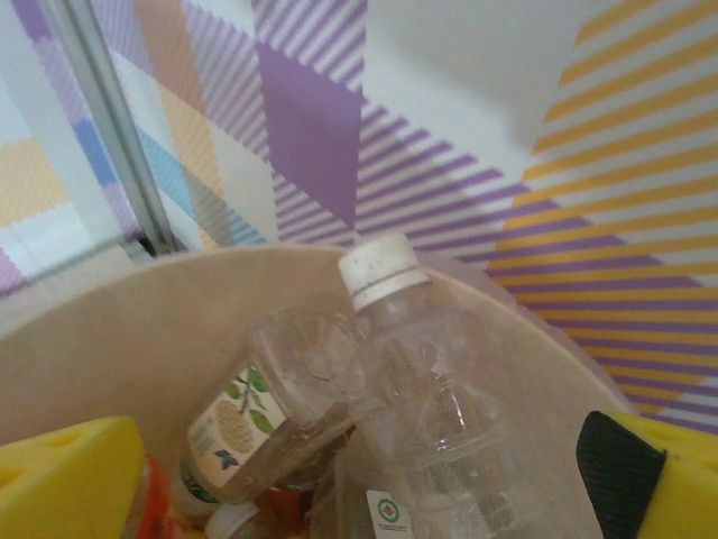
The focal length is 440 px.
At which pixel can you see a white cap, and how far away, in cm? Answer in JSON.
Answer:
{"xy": [383, 268], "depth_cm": 16.8}

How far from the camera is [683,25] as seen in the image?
0.365 feet

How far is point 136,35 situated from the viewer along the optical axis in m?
0.375

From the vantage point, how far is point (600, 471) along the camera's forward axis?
8.6 cm

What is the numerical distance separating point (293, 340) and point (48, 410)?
0.100 meters

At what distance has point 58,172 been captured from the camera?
1.676 ft

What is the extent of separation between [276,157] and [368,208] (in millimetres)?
89

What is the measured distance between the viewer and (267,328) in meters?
0.185

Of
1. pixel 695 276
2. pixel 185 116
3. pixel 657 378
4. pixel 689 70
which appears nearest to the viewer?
pixel 689 70

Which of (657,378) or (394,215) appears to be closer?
(657,378)

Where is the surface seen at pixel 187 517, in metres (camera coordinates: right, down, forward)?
(-0.092, 0.137, 0.243)

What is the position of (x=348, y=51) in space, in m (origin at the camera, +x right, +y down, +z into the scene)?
(-0.002, -0.101, 0.202)

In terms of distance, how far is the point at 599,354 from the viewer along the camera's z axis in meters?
0.182

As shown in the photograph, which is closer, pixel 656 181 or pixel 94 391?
pixel 656 181

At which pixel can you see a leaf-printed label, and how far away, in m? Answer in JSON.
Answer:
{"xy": [241, 432], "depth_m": 0.188}

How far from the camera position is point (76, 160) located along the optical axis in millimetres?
516

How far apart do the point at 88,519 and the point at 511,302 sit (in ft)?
0.560

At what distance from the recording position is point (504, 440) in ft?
0.482

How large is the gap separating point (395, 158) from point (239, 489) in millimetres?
173
